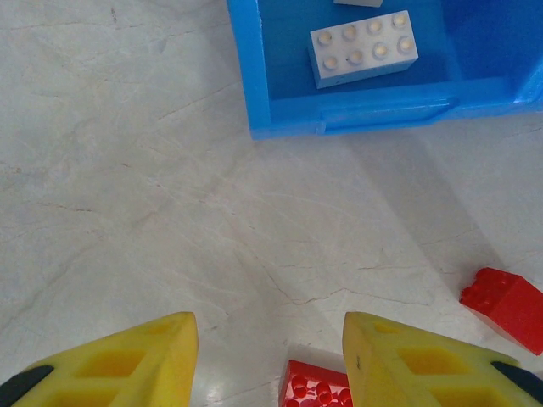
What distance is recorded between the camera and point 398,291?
0.751ft

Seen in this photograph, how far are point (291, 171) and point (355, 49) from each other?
0.288ft

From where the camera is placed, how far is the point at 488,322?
0.699 ft

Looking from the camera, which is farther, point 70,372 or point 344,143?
point 344,143

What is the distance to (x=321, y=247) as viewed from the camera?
0.230m

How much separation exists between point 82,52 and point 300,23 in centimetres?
15.6

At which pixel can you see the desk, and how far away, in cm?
[127,212], 23.3 cm

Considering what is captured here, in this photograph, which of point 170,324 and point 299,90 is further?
point 299,90

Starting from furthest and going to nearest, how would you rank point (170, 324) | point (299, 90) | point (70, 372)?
1. point (299, 90)
2. point (170, 324)
3. point (70, 372)

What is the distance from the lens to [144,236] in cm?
23.2

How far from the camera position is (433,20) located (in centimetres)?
22.7

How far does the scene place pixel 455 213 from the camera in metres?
0.229

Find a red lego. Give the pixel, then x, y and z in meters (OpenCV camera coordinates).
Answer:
[316,392], at (0.031, 0.119, 0.210)

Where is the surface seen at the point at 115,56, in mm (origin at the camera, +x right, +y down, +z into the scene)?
(-107, -105, 235)

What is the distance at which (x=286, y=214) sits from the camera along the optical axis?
23.1 centimetres

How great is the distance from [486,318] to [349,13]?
0.720ft

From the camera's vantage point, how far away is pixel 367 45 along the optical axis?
0.209 metres

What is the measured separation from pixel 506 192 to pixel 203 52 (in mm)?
234

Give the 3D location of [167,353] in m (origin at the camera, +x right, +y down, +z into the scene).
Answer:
(-0.021, 0.031, 0.069)
